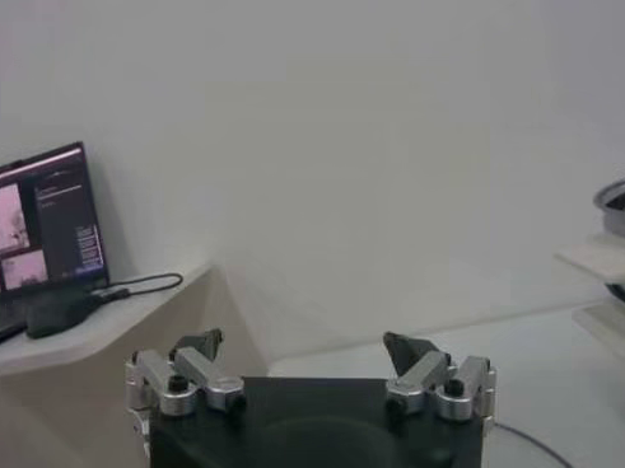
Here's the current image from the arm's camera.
What's the distance to the laptop seen at (19, 235) from the camera position in mm?
735 mm
Say how far the laptop seen at (19, 235) is from point (427, 19). Use mm.
783 mm
Give the depth of point (368, 83) relative to the camera. Use mm.
648 mm
Range to point (23, 160) in mm?
730 mm
